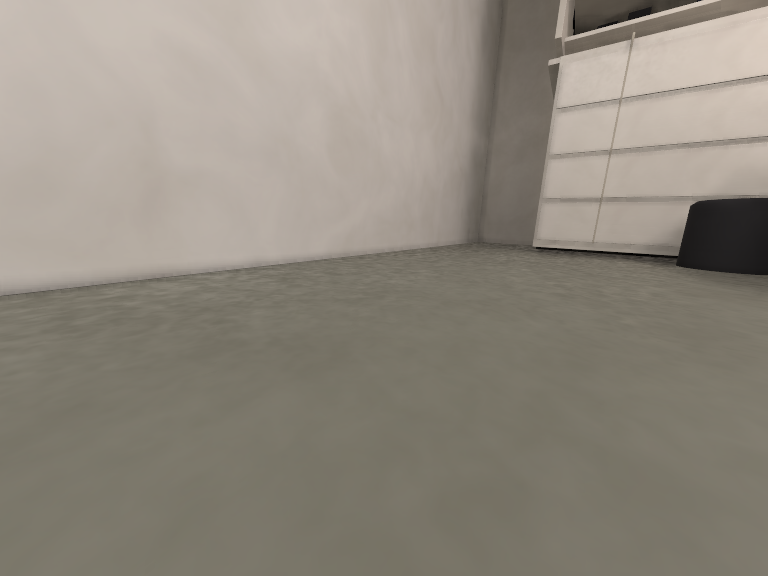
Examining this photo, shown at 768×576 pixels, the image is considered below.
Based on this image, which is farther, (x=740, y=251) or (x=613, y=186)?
(x=613, y=186)

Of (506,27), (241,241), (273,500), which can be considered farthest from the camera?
(506,27)

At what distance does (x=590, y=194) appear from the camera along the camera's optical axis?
1918 millimetres

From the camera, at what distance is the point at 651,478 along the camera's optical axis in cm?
20.0

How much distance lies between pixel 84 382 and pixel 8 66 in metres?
0.697

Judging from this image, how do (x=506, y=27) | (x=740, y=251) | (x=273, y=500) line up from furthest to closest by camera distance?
(x=506, y=27) > (x=740, y=251) > (x=273, y=500)

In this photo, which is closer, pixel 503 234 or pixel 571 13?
pixel 571 13

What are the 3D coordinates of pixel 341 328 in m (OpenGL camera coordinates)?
(-0.069, -0.066, -0.461)

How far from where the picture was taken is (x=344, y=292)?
0.700m

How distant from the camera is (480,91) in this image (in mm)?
2656

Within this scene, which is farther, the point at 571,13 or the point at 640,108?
the point at 571,13

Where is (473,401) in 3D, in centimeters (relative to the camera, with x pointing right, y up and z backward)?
(8.9, -11.2, -28.1)

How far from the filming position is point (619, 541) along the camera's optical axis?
0.520 ft

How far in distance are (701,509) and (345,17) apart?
5.458 ft

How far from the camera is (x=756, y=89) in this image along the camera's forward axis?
1474mm

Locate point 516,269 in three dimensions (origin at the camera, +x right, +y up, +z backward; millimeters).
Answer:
(562, 78, -1202)

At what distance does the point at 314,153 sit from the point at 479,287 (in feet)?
2.807

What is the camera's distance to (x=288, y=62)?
1.004 meters

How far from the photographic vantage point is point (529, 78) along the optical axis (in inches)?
109.93

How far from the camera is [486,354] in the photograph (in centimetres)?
38.6

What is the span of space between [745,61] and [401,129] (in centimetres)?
180.9

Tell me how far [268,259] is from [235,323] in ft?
2.099

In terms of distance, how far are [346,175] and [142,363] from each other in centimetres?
118.3
